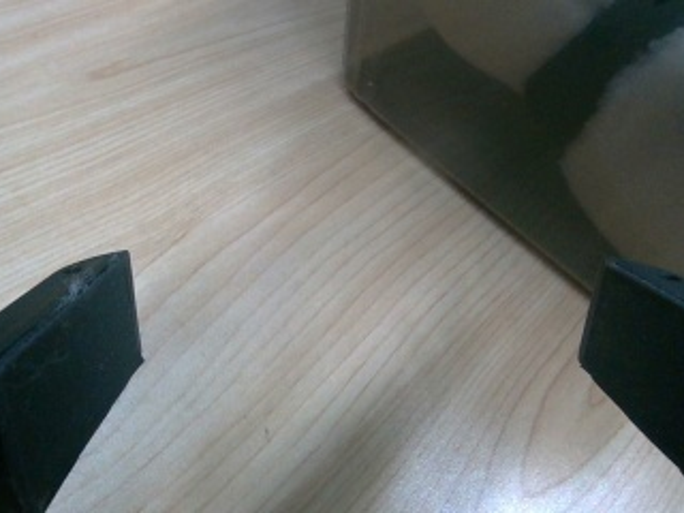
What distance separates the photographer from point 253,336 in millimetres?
146

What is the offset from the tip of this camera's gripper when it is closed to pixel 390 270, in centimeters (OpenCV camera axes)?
(1.4, -0.3, 5.4)

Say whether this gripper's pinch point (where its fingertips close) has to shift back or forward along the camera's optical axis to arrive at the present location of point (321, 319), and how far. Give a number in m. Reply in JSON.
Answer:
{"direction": "forward", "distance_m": 0.040}

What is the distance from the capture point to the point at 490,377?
6.02 inches

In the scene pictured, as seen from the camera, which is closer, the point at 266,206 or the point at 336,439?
the point at 336,439

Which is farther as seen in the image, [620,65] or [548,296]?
[548,296]

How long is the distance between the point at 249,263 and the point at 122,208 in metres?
0.05

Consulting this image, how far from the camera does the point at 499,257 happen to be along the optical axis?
0.589ft

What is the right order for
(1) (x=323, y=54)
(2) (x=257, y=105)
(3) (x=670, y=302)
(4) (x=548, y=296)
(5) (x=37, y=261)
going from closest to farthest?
(3) (x=670, y=302), (5) (x=37, y=261), (4) (x=548, y=296), (2) (x=257, y=105), (1) (x=323, y=54)

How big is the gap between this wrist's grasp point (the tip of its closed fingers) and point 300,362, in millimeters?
43

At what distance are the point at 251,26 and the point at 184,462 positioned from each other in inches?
8.00

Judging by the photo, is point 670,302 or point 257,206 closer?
point 670,302

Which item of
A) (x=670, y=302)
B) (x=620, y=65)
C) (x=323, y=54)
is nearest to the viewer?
(x=670, y=302)

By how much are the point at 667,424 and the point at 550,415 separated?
80mm

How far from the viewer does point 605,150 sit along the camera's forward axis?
14.0cm

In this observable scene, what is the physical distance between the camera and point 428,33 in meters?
0.16

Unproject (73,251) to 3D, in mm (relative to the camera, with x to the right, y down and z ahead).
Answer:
(-90, -2, 151)

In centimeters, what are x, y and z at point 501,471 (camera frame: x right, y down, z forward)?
(4.6, 6.3, 13.8)

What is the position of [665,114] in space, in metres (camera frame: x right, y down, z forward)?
(0.083, -0.037, 0.123)

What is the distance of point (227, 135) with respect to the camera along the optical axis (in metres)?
0.19

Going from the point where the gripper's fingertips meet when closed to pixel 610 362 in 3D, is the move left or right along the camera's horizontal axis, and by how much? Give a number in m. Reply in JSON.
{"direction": "right", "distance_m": 0.045}

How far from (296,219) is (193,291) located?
47mm

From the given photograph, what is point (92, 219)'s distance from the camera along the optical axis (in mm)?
158

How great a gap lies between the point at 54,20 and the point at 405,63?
167 millimetres

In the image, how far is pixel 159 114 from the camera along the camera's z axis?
0.623 feet

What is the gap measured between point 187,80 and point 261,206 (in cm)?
7.7

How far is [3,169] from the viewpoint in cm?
16.3
